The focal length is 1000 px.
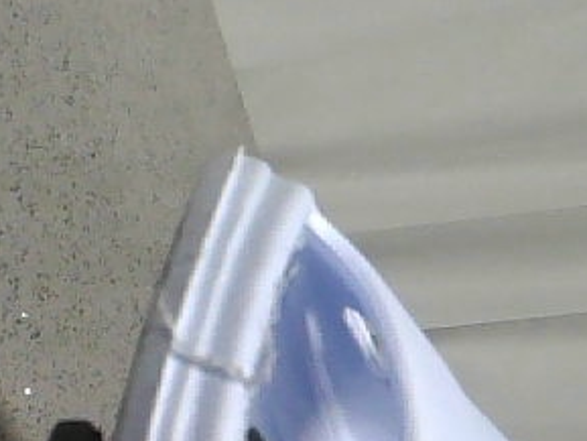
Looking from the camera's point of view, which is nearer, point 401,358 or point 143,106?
point 401,358

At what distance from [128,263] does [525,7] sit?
307 millimetres

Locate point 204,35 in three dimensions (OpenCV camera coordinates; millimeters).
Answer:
(-54, -112, 605)

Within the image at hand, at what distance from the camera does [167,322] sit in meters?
0.099

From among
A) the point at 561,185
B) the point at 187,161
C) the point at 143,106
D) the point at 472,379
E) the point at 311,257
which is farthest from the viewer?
the point at 472,379

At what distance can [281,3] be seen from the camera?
2.068ft

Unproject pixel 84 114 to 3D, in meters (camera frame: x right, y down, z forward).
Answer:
(-0.090, -0.046, 0.422)

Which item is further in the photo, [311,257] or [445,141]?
[445,141]

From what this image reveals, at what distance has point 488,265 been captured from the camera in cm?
80.3

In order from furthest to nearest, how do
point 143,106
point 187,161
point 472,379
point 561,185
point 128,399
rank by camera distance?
1. point 472,379
2. point 561,185
3. point 187,161
4. point 143,106
5. point 128,399

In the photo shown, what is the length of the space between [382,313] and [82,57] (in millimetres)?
300

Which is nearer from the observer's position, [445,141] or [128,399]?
[128,399]

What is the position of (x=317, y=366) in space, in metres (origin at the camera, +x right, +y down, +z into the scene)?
(0.004, 0.023, 0.157)

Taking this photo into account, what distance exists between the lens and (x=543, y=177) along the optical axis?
71.6cm

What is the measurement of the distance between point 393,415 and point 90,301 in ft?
0.903

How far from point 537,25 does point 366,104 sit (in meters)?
0.121

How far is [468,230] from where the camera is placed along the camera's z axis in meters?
0.804

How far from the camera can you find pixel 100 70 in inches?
17.46

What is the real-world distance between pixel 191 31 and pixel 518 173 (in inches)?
10.43

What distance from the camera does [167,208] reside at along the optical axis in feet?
1.701

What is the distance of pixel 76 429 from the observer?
0.108m

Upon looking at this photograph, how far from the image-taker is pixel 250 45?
0.656 metres

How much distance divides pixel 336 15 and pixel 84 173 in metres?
0.269
